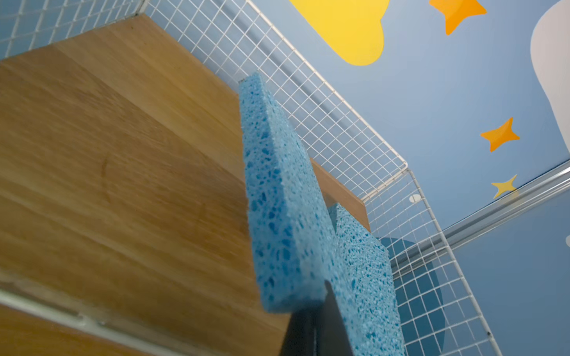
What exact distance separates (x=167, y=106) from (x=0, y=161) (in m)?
0.087

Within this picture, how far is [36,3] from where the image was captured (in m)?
0.121

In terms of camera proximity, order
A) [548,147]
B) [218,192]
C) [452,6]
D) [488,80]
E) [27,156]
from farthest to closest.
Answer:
[548,147], [488,80], [452,6], [218,192], [27,156]

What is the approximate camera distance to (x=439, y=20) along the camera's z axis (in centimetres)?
32.0

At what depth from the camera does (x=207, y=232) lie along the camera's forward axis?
15.2 cm

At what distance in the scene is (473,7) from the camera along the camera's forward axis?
1.007ft

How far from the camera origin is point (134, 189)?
0.137 m

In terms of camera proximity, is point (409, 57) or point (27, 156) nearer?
point (27, 156)

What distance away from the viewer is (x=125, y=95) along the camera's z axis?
162mm

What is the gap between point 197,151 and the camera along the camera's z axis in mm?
179

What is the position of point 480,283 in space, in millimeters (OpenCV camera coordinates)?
(419, 209, 553)

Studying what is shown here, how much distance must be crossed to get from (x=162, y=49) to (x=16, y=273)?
16.5 cm

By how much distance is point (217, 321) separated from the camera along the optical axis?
134 millimetres

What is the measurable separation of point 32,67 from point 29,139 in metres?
0.041

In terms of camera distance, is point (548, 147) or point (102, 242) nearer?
point (102, 242)

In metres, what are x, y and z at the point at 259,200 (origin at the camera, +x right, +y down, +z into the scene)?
(-0.008, 0.006, 0.094)

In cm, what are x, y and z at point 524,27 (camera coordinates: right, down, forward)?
(33.7, -19.8, 31.8)

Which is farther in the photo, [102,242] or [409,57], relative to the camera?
[409,57]

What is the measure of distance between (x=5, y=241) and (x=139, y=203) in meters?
0.043

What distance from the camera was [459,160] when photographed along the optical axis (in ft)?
1.585

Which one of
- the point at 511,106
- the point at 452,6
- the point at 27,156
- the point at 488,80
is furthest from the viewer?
the point at 511,106

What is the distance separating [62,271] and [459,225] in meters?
0.700

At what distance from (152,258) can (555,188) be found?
2.339 ft
